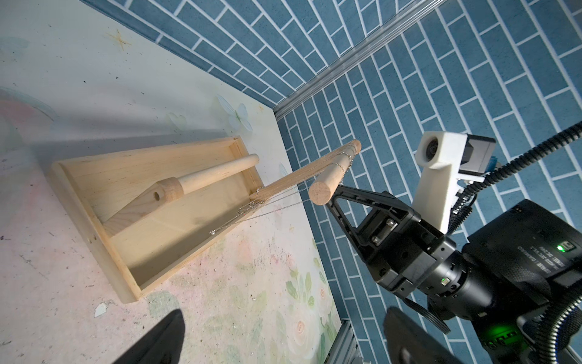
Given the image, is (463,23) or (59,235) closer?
(59,235)

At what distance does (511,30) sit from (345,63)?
1.178 ft

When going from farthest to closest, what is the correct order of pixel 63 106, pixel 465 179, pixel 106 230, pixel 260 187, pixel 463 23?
pixel 463 23 → pixel 260 187 → pixel 63 106 → pixel 106 230 → pixel 465 179

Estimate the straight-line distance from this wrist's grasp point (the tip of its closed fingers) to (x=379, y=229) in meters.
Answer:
0.14

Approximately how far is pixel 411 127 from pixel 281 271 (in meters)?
0.50

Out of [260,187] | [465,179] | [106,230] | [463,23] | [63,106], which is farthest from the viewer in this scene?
[463,23]

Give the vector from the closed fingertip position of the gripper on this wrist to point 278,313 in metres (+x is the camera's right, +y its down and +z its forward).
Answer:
(-0.012, 0.180, 0.329)

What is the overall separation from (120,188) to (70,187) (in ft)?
0.21

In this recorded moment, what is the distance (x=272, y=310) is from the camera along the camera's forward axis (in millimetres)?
413

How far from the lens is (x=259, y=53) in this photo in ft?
1.68

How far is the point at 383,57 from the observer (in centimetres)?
58.3

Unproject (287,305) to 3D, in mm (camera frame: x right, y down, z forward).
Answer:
(8, 230, 454)

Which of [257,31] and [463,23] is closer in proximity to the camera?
[257,31]

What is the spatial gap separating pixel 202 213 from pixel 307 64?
20.04 inches

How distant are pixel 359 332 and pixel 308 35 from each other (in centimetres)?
82.7

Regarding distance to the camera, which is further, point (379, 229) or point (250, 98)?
point (250, 98)

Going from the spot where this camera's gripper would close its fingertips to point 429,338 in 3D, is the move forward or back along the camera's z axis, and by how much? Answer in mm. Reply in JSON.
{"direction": "back", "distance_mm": 24}

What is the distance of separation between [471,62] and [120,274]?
0.77 meters

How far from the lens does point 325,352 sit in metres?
0.52

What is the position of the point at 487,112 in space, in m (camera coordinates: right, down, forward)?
(0.476, -0.181, 0.478)

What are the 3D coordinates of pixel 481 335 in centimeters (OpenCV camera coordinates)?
(19.5, 12.9, 20.1)

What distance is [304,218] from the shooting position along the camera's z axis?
2.134ft

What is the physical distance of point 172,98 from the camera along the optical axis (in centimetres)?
37.3

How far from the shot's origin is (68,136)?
23.6 cm

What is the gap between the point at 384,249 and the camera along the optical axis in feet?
0.64

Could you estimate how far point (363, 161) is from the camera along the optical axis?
2.049 feet

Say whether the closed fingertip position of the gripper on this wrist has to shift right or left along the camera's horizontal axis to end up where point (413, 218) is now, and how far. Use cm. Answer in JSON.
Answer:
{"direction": "right", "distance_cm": 11.7}
